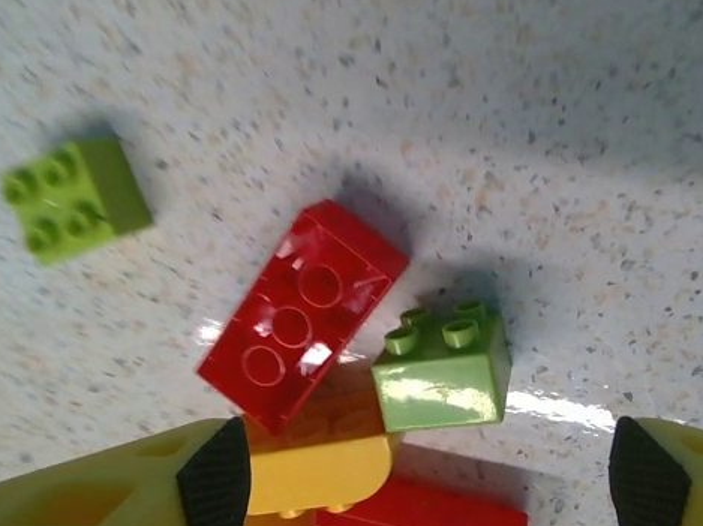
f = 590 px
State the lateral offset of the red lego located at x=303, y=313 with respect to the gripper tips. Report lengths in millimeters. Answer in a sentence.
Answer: Lining my fingers up with the red lego located at x=303, y=313 takes a sideways move of 34 millimeters left.
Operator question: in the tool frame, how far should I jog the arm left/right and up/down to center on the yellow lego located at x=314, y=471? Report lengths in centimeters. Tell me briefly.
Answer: Move 3.1 centimeters left and 6.0 centimeters down.
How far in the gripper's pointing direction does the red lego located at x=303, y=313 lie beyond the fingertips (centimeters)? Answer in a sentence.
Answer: The remaining forward travel before the fingers are even with the red lego located at x=303, y=313 is 6.9 centimeters.
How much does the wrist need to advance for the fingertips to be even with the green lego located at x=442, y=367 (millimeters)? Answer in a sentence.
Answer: The gripper's remaining advance to be level with the green lego located at x=442, y=367 is 49 millimeters.
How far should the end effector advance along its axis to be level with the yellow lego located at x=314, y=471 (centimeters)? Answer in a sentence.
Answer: The fingertips would come level with the yellow lego located at x=314, y=471 after a forward move of 4.7 centimeters.
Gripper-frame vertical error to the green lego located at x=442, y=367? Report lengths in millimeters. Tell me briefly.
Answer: It's 24 millimeters down in the gripper's frame.
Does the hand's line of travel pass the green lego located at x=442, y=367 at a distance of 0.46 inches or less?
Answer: No
